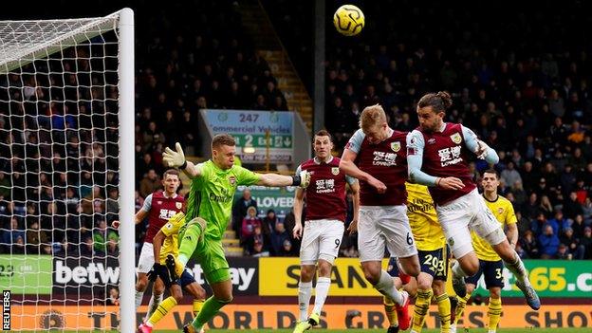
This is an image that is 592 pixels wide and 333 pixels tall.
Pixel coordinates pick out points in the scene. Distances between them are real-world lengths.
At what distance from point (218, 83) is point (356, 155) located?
15.4 metres

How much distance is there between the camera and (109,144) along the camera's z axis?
2330cm

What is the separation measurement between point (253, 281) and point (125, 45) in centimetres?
1113

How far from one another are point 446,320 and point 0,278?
6.99m

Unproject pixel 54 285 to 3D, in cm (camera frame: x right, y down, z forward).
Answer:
(-398, 195, 1961)

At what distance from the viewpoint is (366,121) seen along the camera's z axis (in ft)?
41.7

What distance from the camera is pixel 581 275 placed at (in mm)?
23188

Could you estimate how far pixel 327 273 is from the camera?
14.4 meters

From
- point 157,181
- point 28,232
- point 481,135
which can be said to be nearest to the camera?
point 28,232

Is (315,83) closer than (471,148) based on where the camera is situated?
No

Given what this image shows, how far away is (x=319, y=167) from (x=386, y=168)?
2.38m

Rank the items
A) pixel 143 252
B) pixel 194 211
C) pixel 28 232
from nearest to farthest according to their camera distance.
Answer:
1. pixel 194 211
2. pixel 143 252
3. pixel 28 232

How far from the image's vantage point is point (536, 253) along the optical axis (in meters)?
25.2

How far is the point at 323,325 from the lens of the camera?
19594 millimetres

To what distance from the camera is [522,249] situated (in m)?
24.9

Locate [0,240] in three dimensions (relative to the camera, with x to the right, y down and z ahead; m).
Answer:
(-5.14, 1.29, 20.69)

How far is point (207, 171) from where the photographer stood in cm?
1210

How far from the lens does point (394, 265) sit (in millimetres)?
14875

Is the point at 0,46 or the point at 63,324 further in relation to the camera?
the point at 63,324

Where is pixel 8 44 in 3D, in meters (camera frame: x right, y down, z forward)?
(-3.07, -1.30, 12.68)

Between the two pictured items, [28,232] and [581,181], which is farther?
[581,181]

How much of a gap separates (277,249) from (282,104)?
625 cm

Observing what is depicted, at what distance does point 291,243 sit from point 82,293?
503cm
